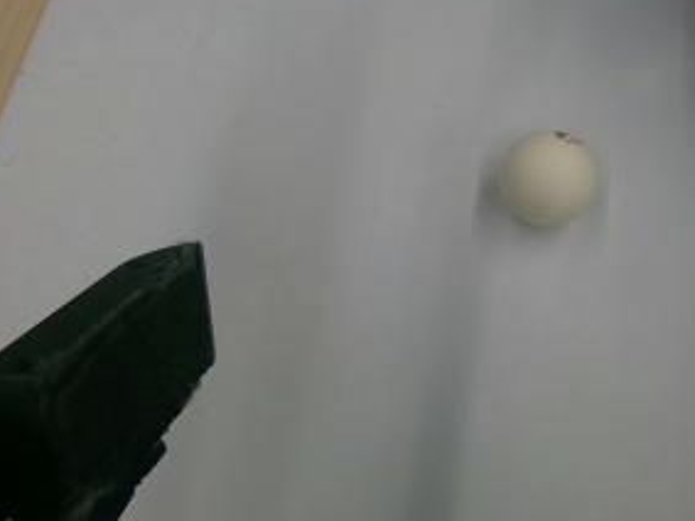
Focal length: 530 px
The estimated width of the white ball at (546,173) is 1.5 inches.
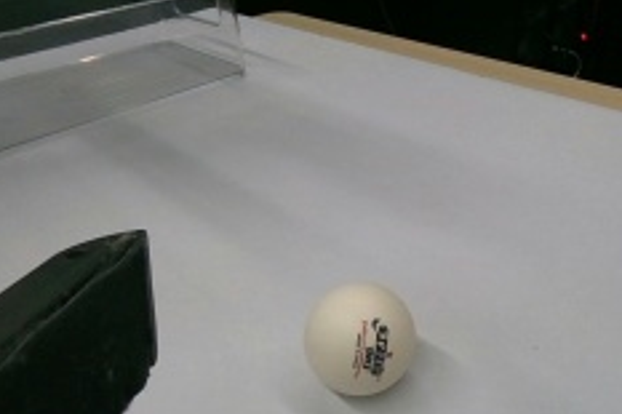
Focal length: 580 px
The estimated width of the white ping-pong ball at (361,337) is 1.5 inches.
